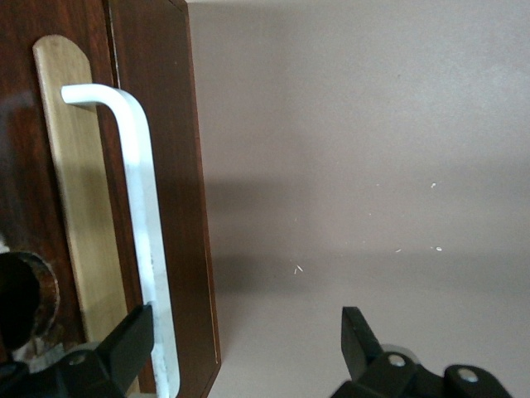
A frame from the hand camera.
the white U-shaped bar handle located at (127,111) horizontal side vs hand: Left
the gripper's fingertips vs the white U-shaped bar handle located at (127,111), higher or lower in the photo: Lower
